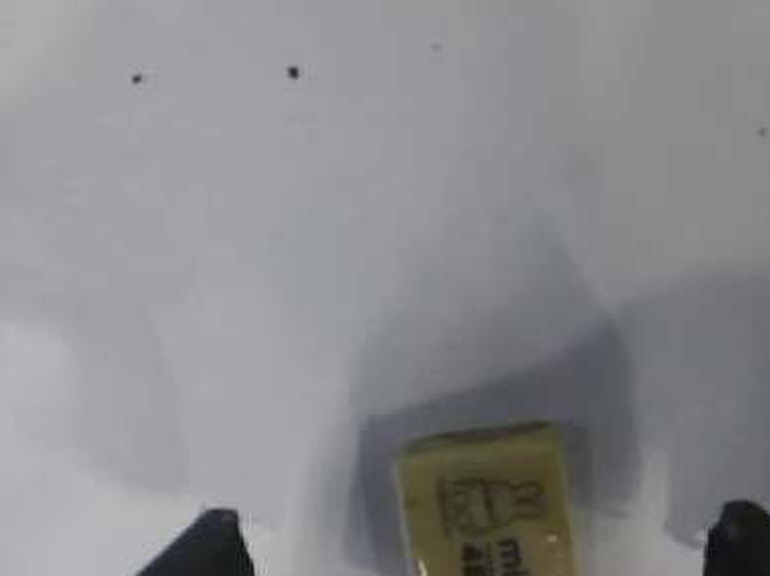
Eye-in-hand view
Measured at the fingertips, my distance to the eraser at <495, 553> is 5 millimeters.
